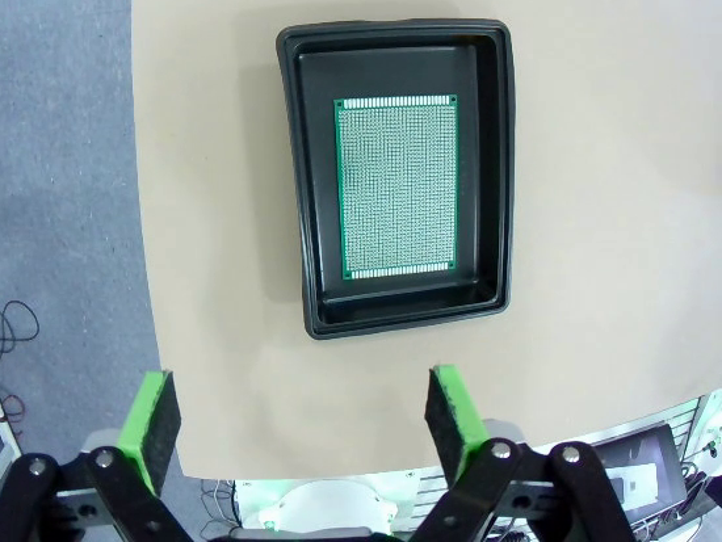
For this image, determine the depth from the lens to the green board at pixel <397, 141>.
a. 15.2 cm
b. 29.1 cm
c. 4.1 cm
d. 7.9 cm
b
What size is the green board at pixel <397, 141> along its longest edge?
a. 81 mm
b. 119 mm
b
